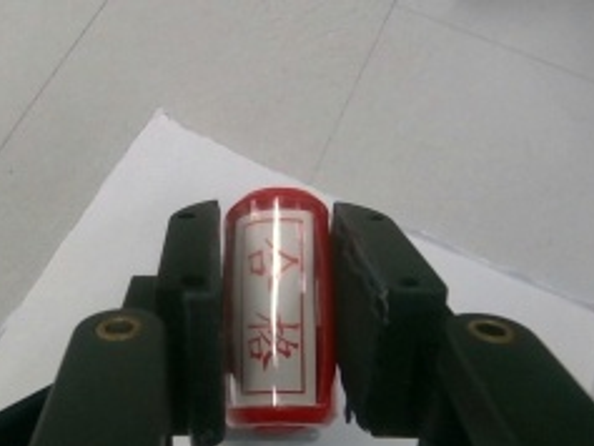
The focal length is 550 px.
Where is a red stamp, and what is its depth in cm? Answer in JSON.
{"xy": [279, 306], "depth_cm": 10.4}
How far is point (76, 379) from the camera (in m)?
0.07
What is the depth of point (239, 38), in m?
0.19
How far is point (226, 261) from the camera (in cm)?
11.1
